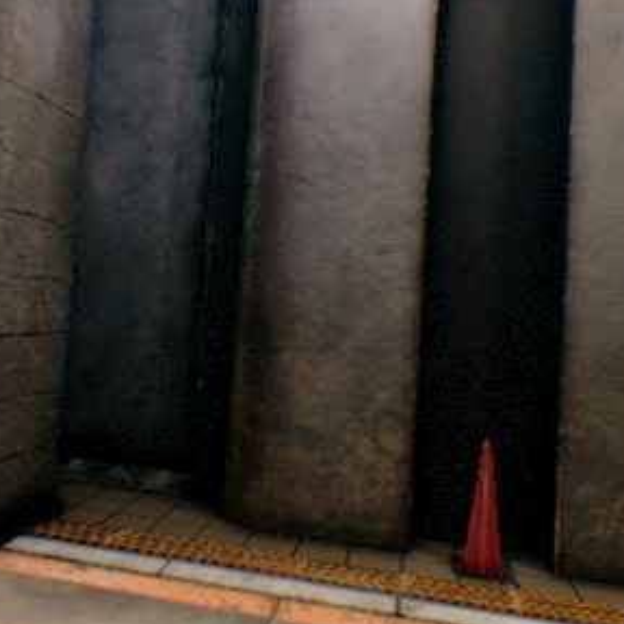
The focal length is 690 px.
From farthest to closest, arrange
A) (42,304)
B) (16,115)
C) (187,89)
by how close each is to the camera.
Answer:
(187,89), (42,304), (16,115)

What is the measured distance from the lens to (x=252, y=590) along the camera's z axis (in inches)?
161

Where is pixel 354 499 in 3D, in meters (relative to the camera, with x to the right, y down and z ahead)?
(0.27, 1.28, 5.01)

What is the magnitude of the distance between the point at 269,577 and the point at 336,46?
3636 mm

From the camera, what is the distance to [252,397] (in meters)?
5.13

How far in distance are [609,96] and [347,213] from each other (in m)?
1.90

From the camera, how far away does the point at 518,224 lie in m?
5.21

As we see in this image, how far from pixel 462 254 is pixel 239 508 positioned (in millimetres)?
2483

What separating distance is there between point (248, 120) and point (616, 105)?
2.70 metres

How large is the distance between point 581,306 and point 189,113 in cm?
359

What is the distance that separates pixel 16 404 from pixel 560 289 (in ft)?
12.2

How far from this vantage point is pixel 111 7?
6.14 m

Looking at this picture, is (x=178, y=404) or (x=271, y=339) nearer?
(x=271, y=339)

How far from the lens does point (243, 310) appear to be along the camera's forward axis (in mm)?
5228

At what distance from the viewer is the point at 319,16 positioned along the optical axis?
16.5ft

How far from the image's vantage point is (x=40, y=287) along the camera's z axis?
4628mm

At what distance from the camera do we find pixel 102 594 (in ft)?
12.5

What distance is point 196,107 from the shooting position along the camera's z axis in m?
6.05

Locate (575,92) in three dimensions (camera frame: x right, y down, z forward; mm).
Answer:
(1763, -1514, 4800)

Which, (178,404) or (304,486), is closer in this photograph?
(304,486)

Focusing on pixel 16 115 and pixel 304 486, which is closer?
pixel 16 115

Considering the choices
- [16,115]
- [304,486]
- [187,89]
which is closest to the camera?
[16,115]

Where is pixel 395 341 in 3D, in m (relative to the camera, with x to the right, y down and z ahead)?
(0.56, 0.18, 4.97)
